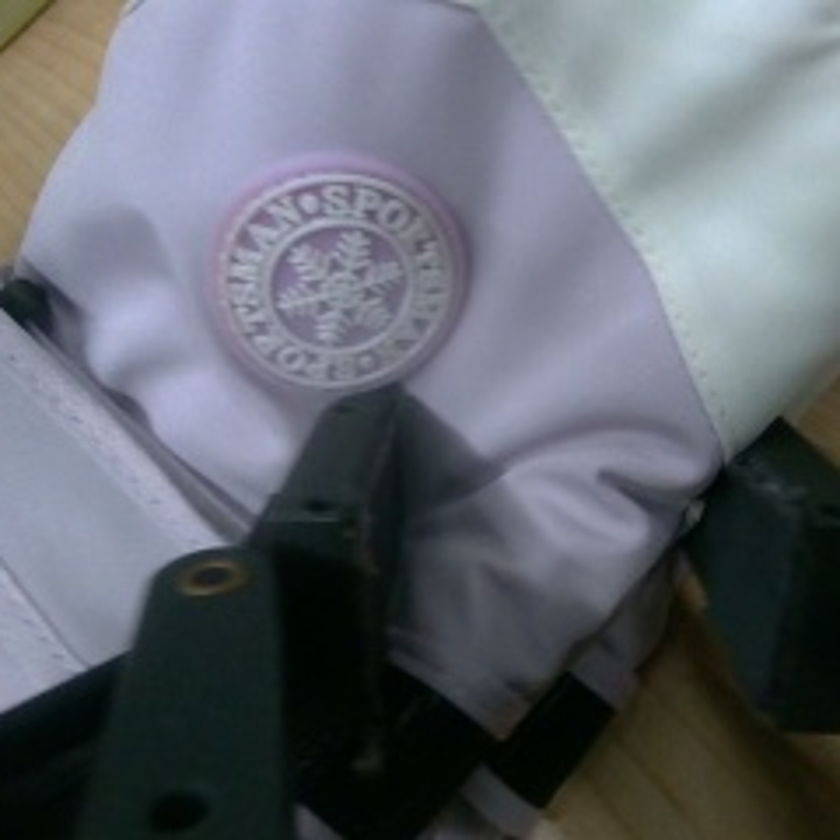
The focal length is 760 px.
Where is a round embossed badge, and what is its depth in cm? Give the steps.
Position in the image: (341, 257)
Edge pixels: (218, 273), (463, 273)
Size in the image = 463 - 218 = 245 px
True size ≈ 3.1 cm
Depth = focal length × true size / size in the image = 760 × 3.1 / 245 = 9.6 cm
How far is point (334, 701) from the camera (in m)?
0.07
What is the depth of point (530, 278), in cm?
8.8
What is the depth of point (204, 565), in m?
0.07
